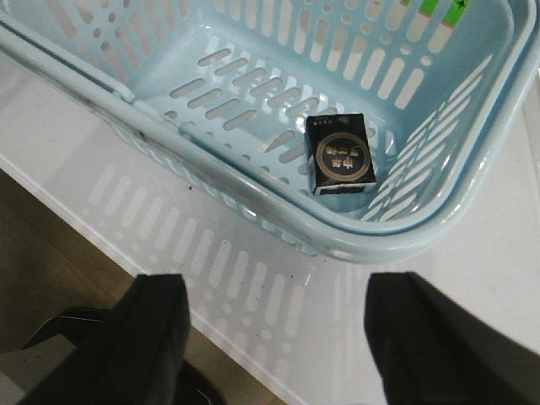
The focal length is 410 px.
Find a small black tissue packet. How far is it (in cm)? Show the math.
Position in the image: (338, 148)
Edges: (337, 115), (343, 192)
Size in pixels = sqrt((343 - 337)^2 + (192 - 115)^2) = 77 px
Physical size: about 7.6 cm
Depth = focal length * physical size / size in pixels = 410 * 7.6 / 77 = 40.5 cm
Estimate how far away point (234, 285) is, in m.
0.369
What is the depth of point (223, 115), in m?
0.421
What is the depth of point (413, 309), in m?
0.094
